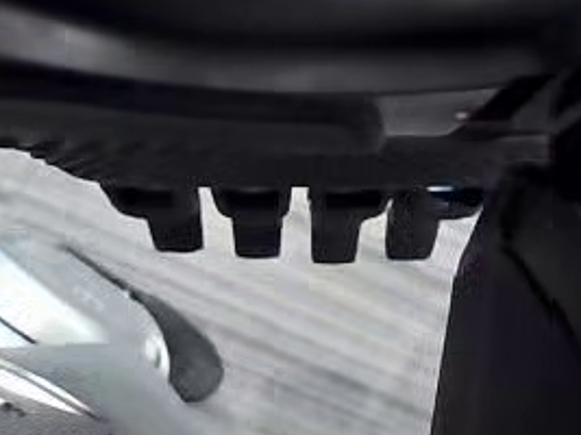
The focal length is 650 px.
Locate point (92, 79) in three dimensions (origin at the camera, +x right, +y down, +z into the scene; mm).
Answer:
(-17, -12, 59)

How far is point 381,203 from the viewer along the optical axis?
11.3 cm

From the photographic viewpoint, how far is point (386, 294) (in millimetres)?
660

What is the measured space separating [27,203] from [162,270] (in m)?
0.132

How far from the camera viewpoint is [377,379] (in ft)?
2.079

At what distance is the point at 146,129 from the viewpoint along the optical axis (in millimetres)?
66

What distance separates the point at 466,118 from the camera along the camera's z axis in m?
0.063

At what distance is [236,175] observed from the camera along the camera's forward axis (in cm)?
8.3

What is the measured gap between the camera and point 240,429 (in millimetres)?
587

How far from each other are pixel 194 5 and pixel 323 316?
0.597 meters

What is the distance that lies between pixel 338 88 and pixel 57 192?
586 mm

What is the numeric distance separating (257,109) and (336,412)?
592 mm

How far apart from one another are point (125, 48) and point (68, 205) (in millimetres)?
576

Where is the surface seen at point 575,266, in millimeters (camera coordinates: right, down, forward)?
(22, 4, 49)

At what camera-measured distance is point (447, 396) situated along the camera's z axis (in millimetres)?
65

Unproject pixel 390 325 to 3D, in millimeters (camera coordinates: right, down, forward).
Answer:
(103, 112, 653)

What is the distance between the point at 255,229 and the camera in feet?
0.413
